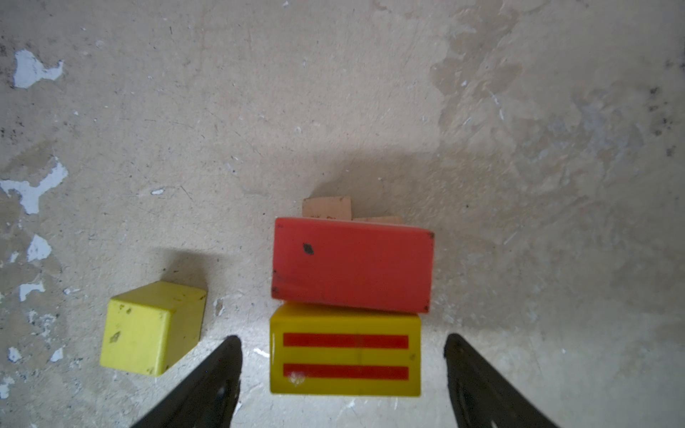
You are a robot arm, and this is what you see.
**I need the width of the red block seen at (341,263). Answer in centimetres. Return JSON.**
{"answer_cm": 3.0}

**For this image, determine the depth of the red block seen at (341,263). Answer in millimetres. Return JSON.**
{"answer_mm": 90}

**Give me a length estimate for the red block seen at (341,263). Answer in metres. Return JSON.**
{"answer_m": 0.059}

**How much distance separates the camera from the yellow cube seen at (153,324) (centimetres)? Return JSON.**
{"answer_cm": 11.0}

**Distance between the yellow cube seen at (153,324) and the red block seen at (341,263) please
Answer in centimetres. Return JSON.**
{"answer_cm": 9.3}

